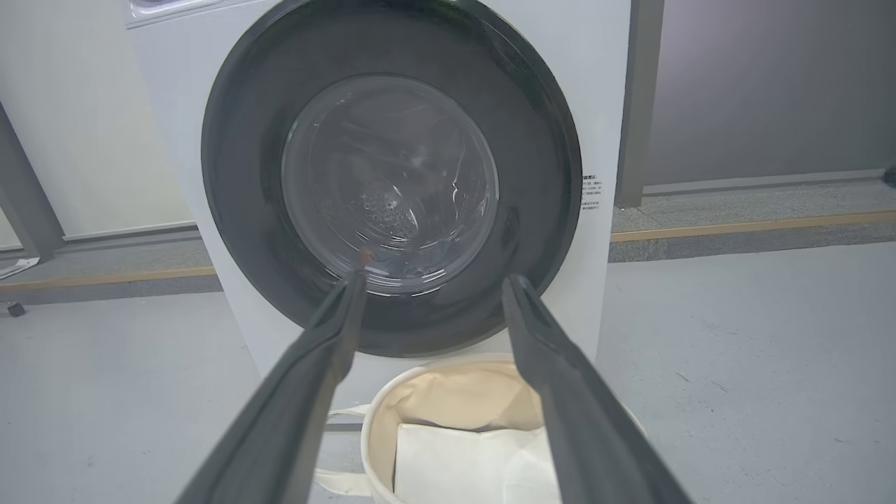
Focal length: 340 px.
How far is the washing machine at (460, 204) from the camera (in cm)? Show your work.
Real size ≈ 60.2 cm
Edges: (189, 204), (611, 204)
Size in pixels = 611 − 189 = 422 px
Distance = focal length × real size ÷ size in pixels = 340 × 60.2 ÷ 422 = 48.5 cm
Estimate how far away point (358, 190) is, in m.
0.51
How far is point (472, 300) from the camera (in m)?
0.49
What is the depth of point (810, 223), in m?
1.13
